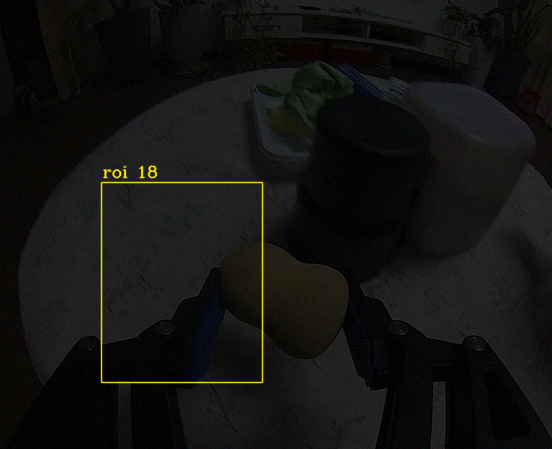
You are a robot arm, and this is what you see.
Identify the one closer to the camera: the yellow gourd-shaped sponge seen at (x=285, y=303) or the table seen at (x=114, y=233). The yellow gourd-shaped sponge
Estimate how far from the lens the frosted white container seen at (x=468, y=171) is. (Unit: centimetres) 14.1 centimeters
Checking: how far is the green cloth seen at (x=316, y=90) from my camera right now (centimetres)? 27.1 centimeters
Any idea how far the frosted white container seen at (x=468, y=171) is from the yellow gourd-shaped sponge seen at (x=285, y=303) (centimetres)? 14.2 centimeters
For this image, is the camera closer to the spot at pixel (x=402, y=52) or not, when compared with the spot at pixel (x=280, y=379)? Nope
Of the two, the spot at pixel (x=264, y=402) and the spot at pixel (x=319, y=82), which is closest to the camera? The spot at pixel (x=264, y=402)
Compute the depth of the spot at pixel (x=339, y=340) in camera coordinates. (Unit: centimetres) 17.1 centimeters
